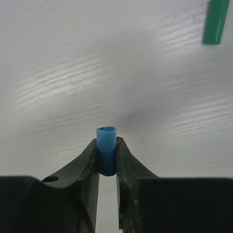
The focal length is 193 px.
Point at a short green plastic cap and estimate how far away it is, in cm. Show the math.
Location: (215, 22)
Edges: (204, 20), (224, 23)
Size in the image = √((224 - 204)² + (23 - 20)²) = 20 px
Real size ≈ 1.4 cm
Depth = focal length × real size / size in the image = 193 × 1.4 / 20 = 13.5 cm
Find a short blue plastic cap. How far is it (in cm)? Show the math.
Location: (106, 153)
Edges: (106, 126), (106, 175)
Size in the image = 175 - 126 = 49 px
Real size ≈ 3.1 cm
Depth = focal length × real size / size in the image = 193 × 3.1 / 49 = 12.2 cm
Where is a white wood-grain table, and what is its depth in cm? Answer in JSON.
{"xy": [55, 73], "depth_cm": 16.6}
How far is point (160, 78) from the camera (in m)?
0.157
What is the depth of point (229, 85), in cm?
15.3
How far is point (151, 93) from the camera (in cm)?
16.2
